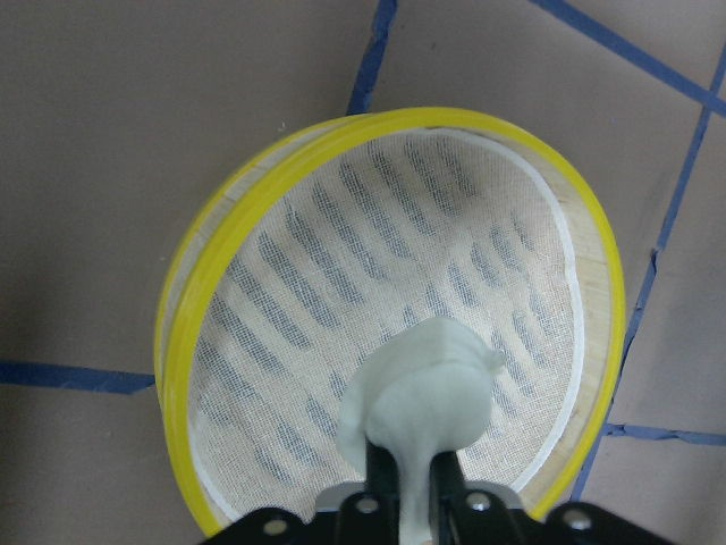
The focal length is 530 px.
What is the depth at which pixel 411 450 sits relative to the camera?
0.434ft

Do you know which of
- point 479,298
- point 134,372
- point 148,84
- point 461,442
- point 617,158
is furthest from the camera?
point 617,158

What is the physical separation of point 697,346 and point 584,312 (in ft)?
0.622

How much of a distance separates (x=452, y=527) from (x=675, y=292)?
339mm

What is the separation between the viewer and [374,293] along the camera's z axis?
0.807ft

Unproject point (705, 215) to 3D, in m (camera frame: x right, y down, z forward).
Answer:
(0.241, -0.042, 0.374)

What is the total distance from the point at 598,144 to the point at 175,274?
25.3 cm

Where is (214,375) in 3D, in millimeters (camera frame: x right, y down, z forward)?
(-64, 42, 221)

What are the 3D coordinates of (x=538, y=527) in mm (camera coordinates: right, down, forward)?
(37, 54, 112)

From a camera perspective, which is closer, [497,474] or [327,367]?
[327,367]

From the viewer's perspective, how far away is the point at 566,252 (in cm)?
26.8

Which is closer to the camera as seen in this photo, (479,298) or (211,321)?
(211,321)

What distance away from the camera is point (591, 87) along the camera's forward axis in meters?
0.307

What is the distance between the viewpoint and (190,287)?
0.176m

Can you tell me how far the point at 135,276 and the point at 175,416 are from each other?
7.5 cm

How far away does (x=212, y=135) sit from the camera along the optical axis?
22.7 cm

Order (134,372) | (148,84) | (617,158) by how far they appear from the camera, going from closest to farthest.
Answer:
1. (148,84)
2. (134,372)
3. (617,158)

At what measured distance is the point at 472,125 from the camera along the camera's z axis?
213 mm

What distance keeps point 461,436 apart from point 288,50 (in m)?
0.181

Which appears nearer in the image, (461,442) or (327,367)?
(461,442)

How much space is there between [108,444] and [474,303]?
185 mm

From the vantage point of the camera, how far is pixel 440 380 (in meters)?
0.134

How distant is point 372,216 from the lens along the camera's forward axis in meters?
0.236
